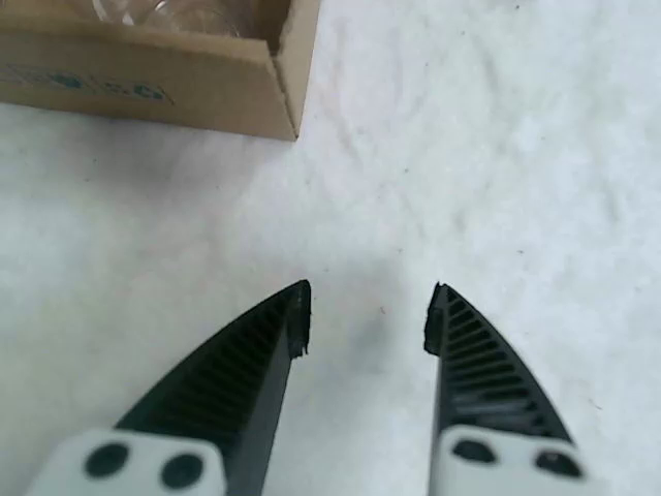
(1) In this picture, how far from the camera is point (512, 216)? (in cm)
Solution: 15.5
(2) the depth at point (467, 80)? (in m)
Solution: 0.161
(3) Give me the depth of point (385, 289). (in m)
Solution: 0.153
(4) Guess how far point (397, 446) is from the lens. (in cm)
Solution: 14.6
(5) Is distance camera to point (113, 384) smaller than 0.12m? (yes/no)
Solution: No.
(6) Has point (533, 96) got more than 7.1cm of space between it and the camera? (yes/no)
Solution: Yes.
